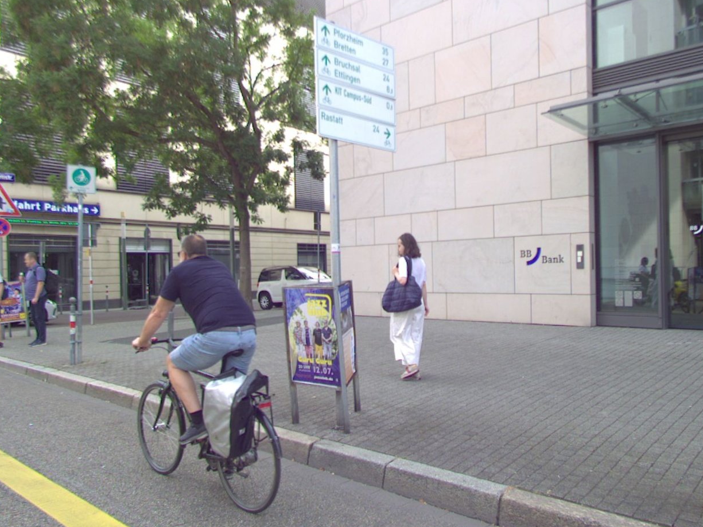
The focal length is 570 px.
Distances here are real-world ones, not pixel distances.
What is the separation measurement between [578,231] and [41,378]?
30.5ft

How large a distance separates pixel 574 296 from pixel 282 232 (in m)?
28.6

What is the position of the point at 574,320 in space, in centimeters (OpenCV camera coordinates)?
(416, 103, 1046)

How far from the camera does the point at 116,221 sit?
1136 inches

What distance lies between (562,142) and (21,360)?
1044 cm

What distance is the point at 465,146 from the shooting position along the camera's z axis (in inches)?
475

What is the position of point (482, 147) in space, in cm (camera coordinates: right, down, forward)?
(273, -234, 1176)

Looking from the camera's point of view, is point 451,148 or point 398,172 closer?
point 451,148

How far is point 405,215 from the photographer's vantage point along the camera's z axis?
13.2 m

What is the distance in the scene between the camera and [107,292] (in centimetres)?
2594

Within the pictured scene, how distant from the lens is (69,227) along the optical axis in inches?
1050

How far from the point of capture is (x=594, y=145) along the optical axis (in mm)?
10454

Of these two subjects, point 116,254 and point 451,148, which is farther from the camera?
point 116,254

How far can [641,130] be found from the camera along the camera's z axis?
380 inches

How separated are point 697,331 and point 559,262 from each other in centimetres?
253

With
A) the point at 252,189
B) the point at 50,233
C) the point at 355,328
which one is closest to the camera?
the point at 355,328

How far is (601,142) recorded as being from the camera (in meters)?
10.4

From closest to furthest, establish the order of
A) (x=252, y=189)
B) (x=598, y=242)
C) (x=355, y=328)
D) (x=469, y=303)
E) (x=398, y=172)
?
1. (x=355, y=328)
2. (x=598, y=242)
3. (x=469, y=303)
4. (x=398, y=172)
5. (x=252, y=189)

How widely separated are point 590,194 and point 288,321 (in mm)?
8274

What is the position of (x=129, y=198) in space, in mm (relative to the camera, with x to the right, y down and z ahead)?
(-11104, -3160, 29215)

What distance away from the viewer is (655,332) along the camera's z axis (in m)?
9.28

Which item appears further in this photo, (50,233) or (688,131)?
(50,233)

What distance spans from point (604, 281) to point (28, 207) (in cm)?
2397
